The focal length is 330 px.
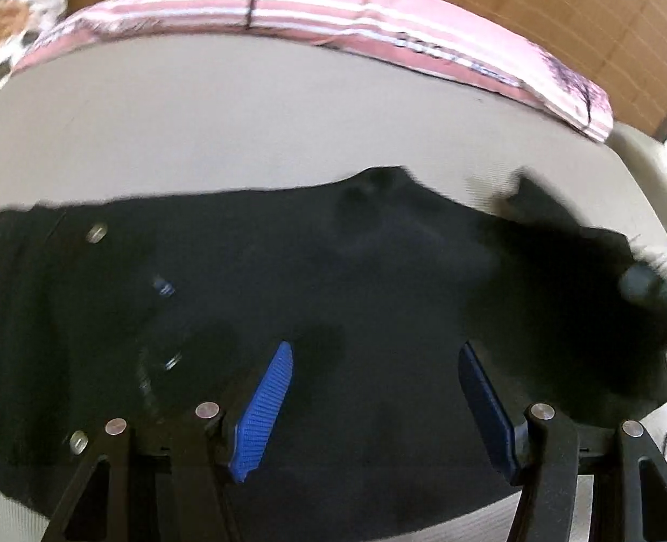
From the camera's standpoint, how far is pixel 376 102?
322 mm

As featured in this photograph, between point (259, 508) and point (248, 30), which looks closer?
point (259, 508)

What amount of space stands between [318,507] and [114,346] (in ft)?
0.43

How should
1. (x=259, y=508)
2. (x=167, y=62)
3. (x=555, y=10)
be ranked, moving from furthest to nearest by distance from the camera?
(x=555, y=10), (x=167, y=62), (x=259, y=508)

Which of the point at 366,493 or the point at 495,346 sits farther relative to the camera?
the point at 495,346

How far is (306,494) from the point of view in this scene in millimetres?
134

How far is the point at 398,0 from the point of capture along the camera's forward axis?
0.32 m

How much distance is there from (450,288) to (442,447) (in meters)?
0.10

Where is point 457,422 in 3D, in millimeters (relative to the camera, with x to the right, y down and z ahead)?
(70, 89, 168)

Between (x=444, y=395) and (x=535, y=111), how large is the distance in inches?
20.36

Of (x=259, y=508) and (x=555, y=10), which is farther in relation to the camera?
(x=555, y=10)

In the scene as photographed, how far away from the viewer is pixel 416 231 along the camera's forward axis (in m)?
0.22

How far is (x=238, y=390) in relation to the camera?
8.8cm

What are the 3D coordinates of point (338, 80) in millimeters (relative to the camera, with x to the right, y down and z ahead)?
(0, -214, 329)

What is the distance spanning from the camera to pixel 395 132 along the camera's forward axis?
300 millimetres

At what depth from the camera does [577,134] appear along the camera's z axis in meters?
0.46

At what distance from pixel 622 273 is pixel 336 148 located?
241mm

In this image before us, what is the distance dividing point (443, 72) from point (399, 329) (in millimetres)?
381

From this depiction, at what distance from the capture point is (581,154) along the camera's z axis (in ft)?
1.36

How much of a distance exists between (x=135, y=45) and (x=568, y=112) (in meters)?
0.69

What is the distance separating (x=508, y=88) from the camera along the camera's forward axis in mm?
398

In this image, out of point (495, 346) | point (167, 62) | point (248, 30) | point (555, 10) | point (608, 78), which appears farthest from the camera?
point (608, 78)

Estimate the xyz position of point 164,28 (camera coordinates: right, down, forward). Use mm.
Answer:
(-240, -314, 311)
